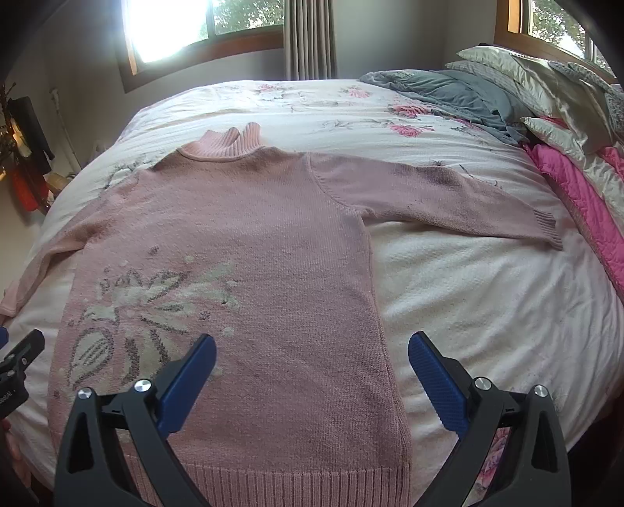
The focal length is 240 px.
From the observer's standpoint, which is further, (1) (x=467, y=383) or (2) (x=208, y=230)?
(2) (x=208, y=230)

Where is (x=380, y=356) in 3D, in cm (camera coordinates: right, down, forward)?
(6.6, 8.9, 21.2)

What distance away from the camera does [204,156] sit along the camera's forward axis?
37.7 cm

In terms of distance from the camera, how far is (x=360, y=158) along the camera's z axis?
0.405 meters

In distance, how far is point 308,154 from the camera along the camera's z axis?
1.346 ft

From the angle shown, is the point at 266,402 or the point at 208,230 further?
the point at 208,230

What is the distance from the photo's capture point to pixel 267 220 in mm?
323

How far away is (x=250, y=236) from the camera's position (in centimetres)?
30.4

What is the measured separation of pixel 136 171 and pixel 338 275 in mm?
449

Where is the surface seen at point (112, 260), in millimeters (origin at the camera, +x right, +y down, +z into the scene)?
(-283, -5, 254)

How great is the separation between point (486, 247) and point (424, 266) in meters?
0.127

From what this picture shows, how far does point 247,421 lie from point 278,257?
0.188m

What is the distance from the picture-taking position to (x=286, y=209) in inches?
13.26

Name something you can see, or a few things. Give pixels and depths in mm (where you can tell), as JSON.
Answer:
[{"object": "grey garment", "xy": [456, 98], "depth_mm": 653}, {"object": "pink quilt", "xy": [581, 195]}]

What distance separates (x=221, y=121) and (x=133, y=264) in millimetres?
490

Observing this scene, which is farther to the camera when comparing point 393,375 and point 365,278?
point 365,278

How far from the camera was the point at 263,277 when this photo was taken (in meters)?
0.271

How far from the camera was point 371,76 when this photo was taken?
2.806 ft
